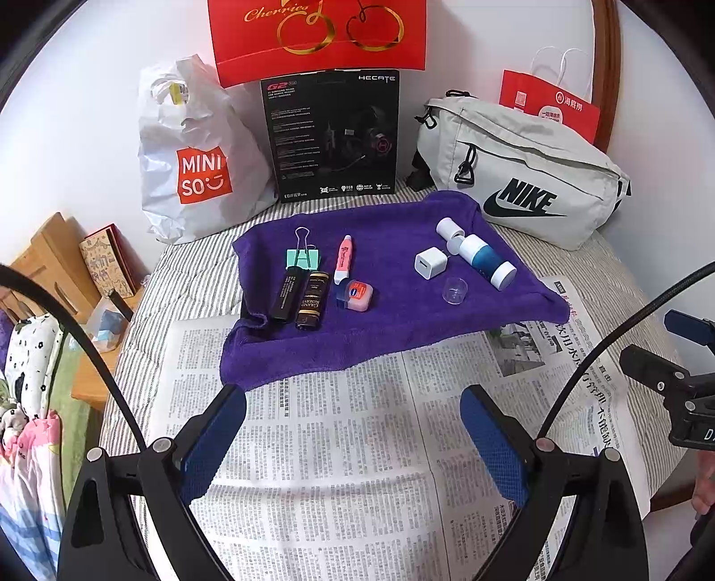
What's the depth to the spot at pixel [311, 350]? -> 24.3 centimetres
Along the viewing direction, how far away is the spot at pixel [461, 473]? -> 18.6 centimetres
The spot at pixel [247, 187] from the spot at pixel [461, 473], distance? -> 46.5 centimetres
